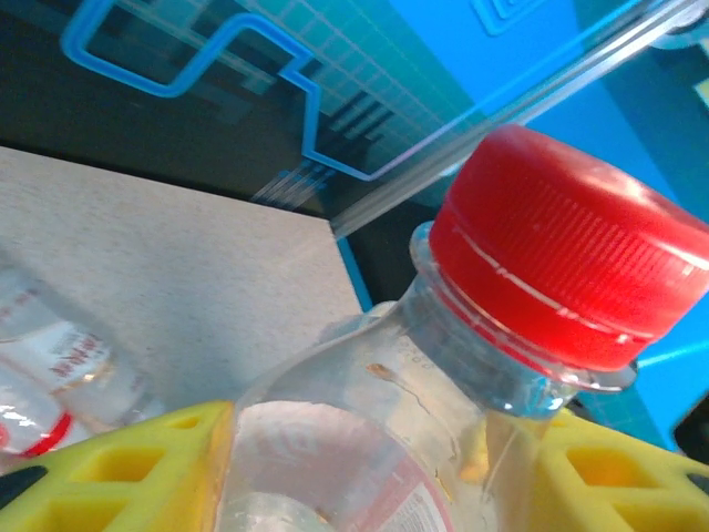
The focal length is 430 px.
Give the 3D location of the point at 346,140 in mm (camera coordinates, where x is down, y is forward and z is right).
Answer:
(-216, 744, -14)

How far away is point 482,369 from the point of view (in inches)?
2.88

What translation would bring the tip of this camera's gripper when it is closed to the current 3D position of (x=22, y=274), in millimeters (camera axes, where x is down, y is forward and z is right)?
(-26, 286, -296)

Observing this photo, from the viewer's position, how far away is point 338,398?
0.08 m

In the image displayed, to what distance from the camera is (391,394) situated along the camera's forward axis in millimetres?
75

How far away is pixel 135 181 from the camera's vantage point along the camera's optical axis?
1.987 ft

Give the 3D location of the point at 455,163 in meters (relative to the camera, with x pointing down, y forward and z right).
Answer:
(-0.211, 0.894, 0.210)

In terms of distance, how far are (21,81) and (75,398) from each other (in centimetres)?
31.6

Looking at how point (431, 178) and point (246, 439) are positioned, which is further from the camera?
point (431, 178)

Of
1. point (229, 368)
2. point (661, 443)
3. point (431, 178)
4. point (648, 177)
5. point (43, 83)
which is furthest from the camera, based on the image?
point (431, 178)

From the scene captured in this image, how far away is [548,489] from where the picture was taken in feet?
0.21

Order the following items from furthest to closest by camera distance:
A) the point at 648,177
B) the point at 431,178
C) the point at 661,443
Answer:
1. the point at 431,178
2. the point at 648,177
3. the point at 661,443

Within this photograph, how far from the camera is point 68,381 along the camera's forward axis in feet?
1.24

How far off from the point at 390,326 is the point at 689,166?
0.81 m

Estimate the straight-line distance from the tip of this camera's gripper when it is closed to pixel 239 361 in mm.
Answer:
551

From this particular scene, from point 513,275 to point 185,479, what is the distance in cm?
6.0

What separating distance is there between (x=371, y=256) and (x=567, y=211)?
94.5cm

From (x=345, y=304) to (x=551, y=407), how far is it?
0.82m

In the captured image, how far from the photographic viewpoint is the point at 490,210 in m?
0.07

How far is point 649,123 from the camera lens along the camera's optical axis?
28.15 inches

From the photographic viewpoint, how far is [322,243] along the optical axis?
0.94 meters

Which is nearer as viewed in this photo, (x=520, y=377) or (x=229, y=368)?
(x=520, y=377)

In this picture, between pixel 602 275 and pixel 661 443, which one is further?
pixel 661 443

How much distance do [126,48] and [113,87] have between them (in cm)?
5.4

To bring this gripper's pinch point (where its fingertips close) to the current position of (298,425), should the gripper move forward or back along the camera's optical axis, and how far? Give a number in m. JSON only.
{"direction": "back", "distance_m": 0.017}

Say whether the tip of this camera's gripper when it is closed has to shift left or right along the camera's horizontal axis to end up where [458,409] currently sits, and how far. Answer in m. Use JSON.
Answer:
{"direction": "right", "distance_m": 0.017}

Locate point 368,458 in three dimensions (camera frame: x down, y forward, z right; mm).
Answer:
(32, 72, 2)
